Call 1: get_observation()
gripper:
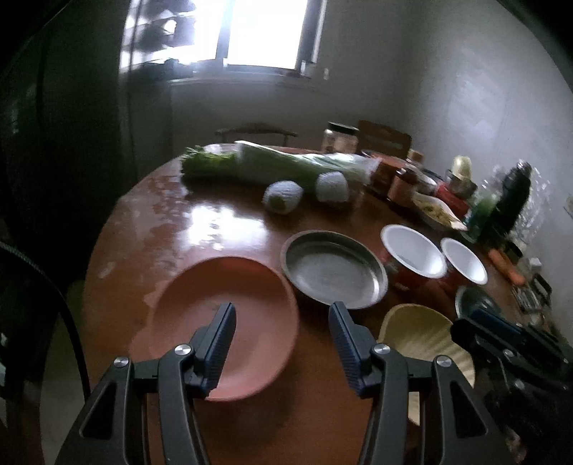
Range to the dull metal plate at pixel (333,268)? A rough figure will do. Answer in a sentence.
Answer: The distance from the camera to the dull metal plate at pixel (333,268) is 12 in.
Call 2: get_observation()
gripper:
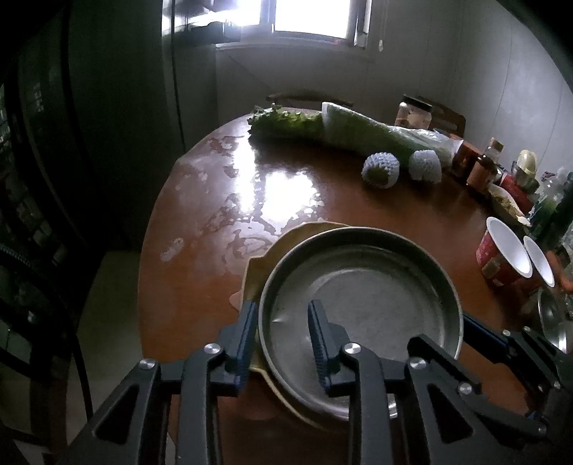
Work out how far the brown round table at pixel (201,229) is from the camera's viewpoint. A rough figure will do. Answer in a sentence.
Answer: The brown round table at pixel (201,229) lies at roughly 9 in from the camera.
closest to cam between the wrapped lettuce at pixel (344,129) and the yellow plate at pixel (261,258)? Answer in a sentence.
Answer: Between the wrapped lettuce at pixel (344,129) and the yellow plate at pixel (261,258), the one more in the foreground is the yellow plate.
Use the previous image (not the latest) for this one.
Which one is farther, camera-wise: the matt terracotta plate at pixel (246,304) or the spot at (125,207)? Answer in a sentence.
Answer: Comparing the matt terracotta plate at pixel (246,304) with the spot at (125,207), the object at greater depth is the spot at (125,207).
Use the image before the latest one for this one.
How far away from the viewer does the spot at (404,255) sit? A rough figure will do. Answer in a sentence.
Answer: The z-distance from the camera to the spot at (404,255) is 13 in.
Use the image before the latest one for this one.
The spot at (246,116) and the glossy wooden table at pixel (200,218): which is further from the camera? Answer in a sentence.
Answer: Depth comparison of the spot at (246,116) and the glossy wooden table at pixel (200,218): the farther is the spot at (246,116).
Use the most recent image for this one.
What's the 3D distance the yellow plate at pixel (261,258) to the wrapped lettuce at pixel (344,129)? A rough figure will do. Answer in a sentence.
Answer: As the crow flies, the yellow plate at pixel (261,258) to the wrapped lettuce at pixel (344,129) is 11 in.
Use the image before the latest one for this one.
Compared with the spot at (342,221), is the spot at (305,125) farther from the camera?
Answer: Yes.
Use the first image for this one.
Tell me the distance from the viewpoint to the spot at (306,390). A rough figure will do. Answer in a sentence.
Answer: The distance from the camera to the spot at (306,390) comes out to 7 in.
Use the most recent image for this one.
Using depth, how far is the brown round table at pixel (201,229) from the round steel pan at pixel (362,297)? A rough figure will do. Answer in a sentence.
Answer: The direct distance between the brown round table at pixel (201,229) and the round steel pan at pixel (362,297) works out to 7 in.
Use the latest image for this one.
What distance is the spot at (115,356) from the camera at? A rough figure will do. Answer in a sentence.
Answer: From the lens, the spot at (115,356) is about 27 in away.
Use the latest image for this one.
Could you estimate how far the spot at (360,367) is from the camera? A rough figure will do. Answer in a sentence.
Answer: The spot at (360,367) has a depth from the camera of 3 in.
